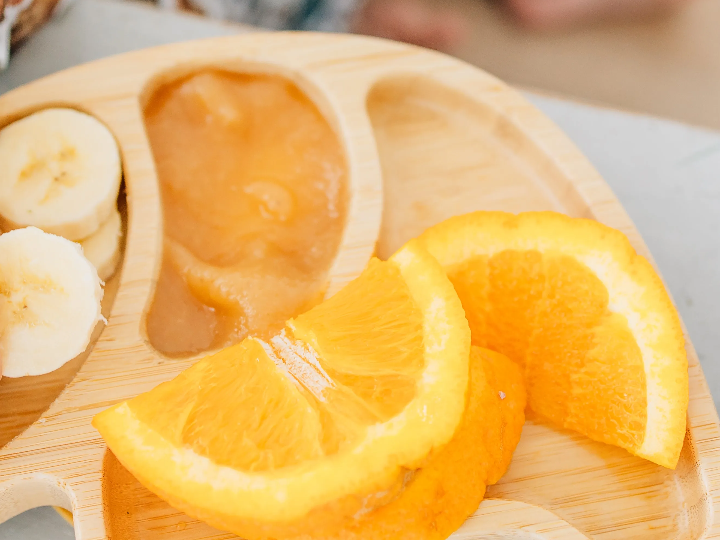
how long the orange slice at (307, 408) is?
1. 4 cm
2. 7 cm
2
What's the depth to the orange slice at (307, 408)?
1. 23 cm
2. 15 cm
1
